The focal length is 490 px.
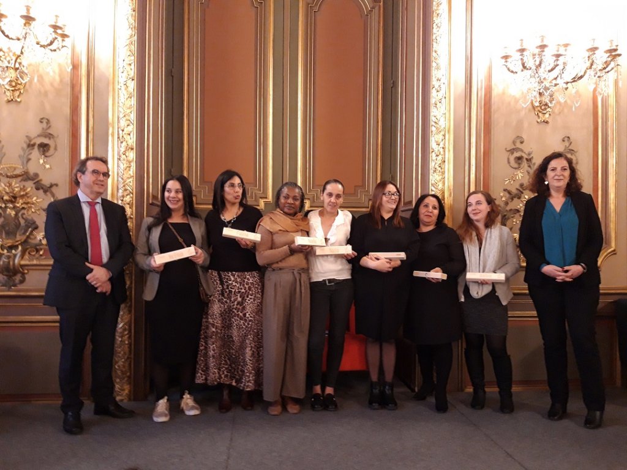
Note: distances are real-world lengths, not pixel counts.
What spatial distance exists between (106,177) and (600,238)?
9.95 ft

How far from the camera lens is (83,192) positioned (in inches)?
116

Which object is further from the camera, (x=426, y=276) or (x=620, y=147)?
(x=620, y=147)

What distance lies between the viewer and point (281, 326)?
10.1 feet

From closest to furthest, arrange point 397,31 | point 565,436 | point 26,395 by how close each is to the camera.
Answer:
point 565,436 → point 26,395 → point 397,31

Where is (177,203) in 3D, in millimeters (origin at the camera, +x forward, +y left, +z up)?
(3105, 859, 199)

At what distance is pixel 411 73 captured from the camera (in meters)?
3.97

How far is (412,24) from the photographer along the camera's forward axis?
3.98 metres

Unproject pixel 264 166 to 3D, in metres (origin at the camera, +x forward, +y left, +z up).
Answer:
(4.38, 0.44, 0.61)

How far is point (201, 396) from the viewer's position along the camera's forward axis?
139 inches

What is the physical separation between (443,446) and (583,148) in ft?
8.43

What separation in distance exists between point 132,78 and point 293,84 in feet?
4.85

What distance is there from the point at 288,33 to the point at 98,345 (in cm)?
302

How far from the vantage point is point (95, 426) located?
291cm

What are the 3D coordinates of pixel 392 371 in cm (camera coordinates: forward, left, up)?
(328, -53, -91)

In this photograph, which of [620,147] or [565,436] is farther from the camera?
[620,147]

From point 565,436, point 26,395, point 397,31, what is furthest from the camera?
point 397,31

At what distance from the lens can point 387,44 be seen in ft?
14.6

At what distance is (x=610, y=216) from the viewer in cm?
384

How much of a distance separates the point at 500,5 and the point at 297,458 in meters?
3.48

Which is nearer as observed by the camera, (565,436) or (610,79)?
(565,436)

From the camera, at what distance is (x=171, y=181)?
3.10 metres

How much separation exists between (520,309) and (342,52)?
267cm
